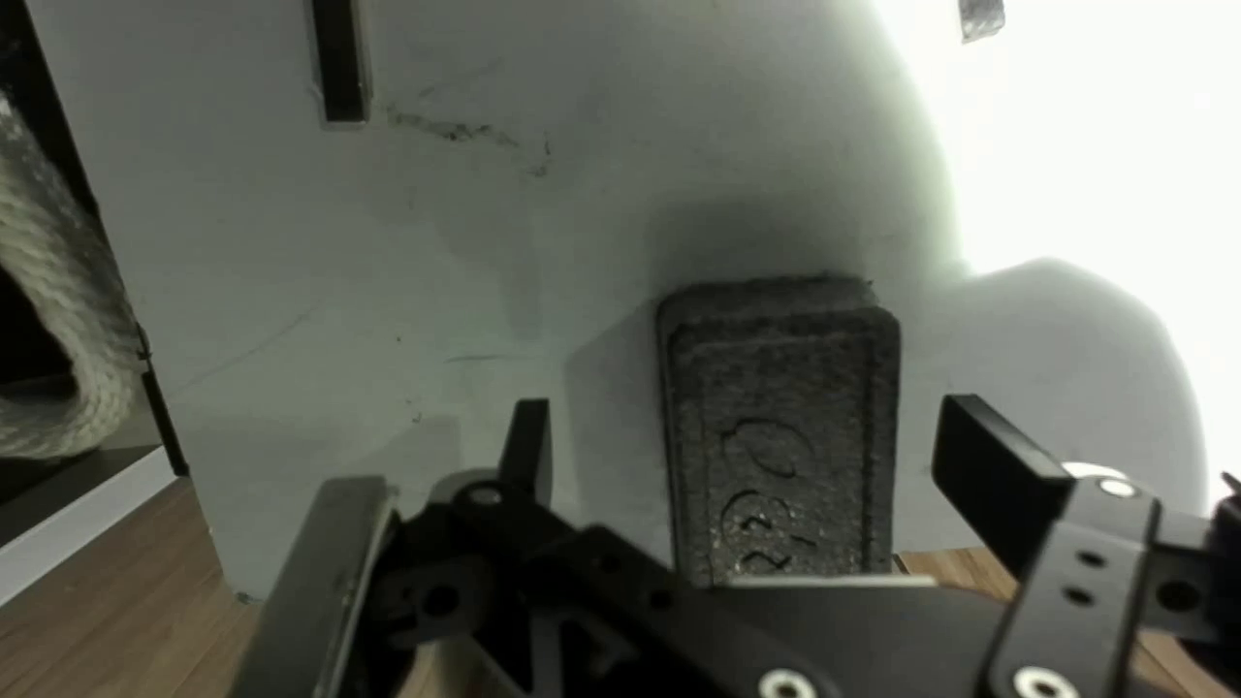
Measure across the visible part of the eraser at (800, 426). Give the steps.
Actual size ≈ 5.0 cm
Endpoints: (664, 435), (896, 420)
Size in the image = √((896 − 664)² + (435 − 420)²) = 232 px
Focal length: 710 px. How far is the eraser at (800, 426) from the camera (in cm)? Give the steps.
Depth = focal length × actual size / size in the image = 710 × 5.0 / 232 = 15.3 cm
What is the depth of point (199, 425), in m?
0.201
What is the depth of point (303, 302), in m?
0.187
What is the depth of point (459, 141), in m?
0.172
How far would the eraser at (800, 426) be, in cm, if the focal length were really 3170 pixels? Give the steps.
Depth = focal length × actual size / size in the image = 3170 × 5.0 / 232 = 68.3 cm
